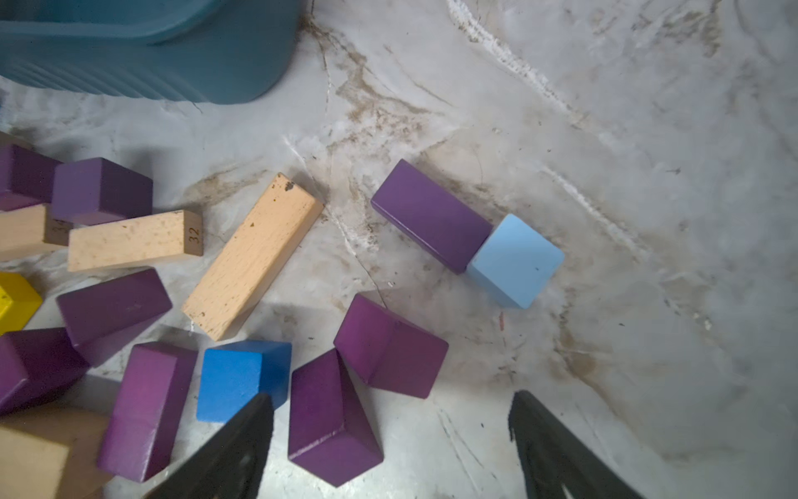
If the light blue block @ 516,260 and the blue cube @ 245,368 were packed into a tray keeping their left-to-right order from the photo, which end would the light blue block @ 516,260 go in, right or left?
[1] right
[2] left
[1]
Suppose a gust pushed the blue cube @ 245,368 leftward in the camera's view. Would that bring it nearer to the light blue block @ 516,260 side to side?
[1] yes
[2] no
[2]
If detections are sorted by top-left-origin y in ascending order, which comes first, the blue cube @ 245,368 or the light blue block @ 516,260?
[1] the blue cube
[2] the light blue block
[2]
